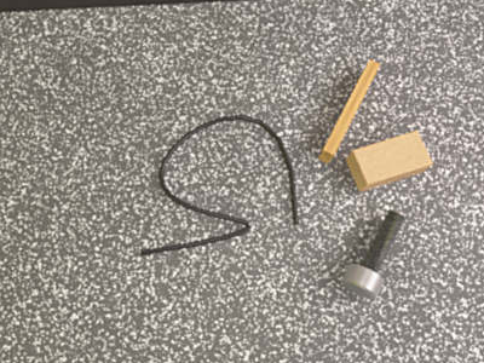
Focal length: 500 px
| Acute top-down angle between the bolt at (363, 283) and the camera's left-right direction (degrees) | 60 |
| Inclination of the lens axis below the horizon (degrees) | 71 |
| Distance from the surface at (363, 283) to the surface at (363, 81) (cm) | 18.2 |
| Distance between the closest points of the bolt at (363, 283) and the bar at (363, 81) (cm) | 6.5 |
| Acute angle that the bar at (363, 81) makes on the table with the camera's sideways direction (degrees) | 63 |
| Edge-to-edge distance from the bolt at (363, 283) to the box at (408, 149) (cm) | 2.5 |
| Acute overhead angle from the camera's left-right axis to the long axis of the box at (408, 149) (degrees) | 19 |
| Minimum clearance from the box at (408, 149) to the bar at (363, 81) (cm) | 1.2 |
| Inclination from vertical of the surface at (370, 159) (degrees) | 90 |
